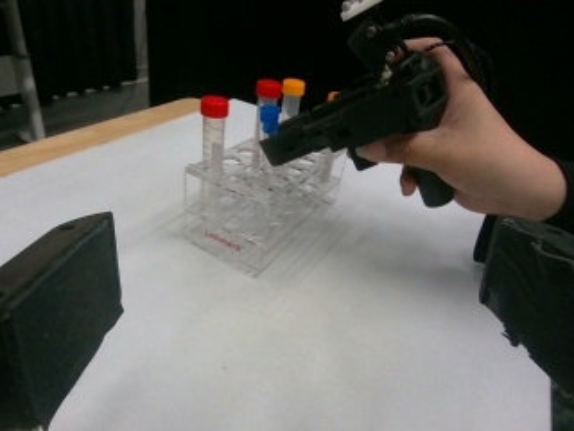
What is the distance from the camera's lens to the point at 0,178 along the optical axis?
378 millimetres

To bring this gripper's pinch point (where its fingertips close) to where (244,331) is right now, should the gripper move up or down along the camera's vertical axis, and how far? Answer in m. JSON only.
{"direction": "down", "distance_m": 0.073}

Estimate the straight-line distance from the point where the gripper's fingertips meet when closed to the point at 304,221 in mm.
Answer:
281

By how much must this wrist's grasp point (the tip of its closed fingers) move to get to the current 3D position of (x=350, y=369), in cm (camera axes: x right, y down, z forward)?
(3.9, 9.3, 14.5)

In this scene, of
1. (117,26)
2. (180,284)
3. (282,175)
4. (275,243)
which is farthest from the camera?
(117,26)

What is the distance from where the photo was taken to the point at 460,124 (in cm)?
27.4

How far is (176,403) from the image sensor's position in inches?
8.65

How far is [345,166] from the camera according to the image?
0.516 meters

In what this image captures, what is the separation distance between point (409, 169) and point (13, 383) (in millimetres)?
304

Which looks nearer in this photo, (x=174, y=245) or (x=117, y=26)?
(x=174, y=245)

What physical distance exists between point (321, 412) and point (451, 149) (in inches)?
7.48

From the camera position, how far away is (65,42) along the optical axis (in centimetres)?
204.0

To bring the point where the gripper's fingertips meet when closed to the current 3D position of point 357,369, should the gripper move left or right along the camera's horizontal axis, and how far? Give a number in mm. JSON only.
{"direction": "right", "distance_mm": 44}

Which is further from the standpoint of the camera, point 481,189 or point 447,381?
point 481,189

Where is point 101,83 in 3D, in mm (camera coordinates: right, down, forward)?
(-1149, -816, 2337)

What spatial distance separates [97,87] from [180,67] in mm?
1184

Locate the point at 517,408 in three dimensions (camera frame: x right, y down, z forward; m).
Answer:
(0.146, 0.123, 0.255)

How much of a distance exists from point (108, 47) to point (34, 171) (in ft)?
7.387

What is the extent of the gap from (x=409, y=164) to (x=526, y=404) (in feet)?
0.569

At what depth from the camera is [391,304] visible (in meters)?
0.316

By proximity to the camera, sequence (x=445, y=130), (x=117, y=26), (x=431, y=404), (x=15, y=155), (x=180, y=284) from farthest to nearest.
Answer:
(x=117, y=26)
(x=15, y=155)
(x=180, y=284)
(x=445, y=130)
(x=431, y=404)

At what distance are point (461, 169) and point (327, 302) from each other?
0.449ft

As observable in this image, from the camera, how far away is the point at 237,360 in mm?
250

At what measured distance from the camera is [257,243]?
1.011 ft

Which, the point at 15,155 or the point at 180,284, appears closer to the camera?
the point at 180,284

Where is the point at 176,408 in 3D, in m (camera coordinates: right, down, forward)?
(-0.063, 0.110, 0.217)

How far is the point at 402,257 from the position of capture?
1.213 feet
